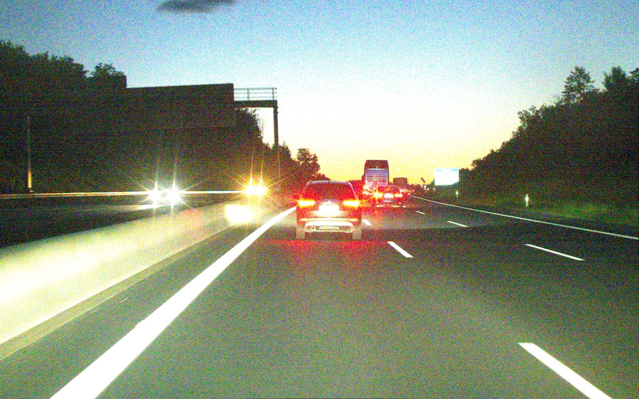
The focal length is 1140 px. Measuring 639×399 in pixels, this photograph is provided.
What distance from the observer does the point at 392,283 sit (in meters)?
17.7

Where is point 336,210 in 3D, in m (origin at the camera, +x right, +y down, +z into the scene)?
(0.49, 0.37, 28.33)

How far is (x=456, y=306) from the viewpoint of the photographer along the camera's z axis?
1446cm

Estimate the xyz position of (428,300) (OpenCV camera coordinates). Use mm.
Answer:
(1495, 1401, 15330)

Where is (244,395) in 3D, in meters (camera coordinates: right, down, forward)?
(-0.54, 1.45, 8.34)

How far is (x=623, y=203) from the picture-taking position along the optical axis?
183 ft

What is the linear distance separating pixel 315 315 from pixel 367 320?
78 cm

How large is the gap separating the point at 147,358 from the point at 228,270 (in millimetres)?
9661

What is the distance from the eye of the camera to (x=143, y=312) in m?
13.4

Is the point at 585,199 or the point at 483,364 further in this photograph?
the point at 585,199

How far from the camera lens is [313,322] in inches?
496

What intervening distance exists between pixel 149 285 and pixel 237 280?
1810 millimetres

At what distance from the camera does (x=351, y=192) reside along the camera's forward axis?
28.6 metres

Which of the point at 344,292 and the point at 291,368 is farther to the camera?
the point at 344,292

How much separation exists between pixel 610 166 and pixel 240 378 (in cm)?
7087

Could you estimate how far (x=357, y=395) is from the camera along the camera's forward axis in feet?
27.5

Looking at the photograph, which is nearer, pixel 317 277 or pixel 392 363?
pixel 392 363

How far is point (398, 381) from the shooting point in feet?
29.3

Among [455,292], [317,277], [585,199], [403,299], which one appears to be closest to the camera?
[403,299]

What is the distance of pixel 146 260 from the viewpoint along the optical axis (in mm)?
18986

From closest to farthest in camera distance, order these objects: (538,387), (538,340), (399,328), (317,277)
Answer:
(538,387)
(538,340)
(399,328)
(317,277)

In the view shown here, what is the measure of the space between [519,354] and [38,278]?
16.8 ft

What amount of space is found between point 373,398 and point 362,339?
310 cm
